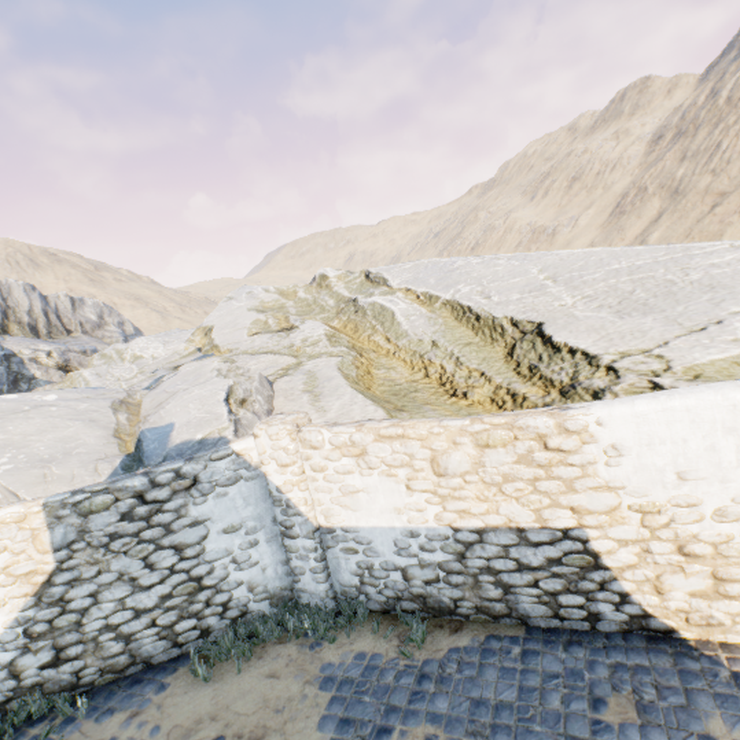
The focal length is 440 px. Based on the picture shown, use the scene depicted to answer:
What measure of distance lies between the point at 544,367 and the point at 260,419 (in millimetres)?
5660

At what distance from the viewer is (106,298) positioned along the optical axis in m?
62.6

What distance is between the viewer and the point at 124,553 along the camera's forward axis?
21.7 ft

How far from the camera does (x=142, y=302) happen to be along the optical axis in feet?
215

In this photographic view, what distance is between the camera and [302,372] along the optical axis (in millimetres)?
10881

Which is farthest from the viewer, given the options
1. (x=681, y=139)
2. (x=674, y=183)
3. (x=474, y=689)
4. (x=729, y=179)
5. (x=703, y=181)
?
(x=681, y=139)

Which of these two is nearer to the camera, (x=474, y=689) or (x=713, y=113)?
(x=474, y=689)

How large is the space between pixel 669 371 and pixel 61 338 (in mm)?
29826

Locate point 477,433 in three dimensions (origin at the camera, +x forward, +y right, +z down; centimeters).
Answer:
(557, 138, 81)

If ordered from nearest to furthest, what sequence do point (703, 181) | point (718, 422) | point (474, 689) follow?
point (718, 422) < point (474, 689) < point (703, 181)

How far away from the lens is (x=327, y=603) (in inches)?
275

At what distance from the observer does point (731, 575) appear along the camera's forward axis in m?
4.77

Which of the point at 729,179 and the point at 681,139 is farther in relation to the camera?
the point at 681,139

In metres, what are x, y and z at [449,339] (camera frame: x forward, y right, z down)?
(10.49, 1.93, -0.72)

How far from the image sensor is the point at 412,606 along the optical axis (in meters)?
6.53

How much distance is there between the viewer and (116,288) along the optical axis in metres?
68.1

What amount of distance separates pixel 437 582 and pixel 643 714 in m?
2.69

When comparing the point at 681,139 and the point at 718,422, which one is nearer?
the point at 718,422

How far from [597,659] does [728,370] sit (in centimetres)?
458

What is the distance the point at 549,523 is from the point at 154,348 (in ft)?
53.7

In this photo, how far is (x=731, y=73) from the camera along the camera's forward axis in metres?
53.5

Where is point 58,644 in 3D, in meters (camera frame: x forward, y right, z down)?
(6.51, -4.52, 4.00)

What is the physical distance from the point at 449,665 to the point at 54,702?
5651 millimetres
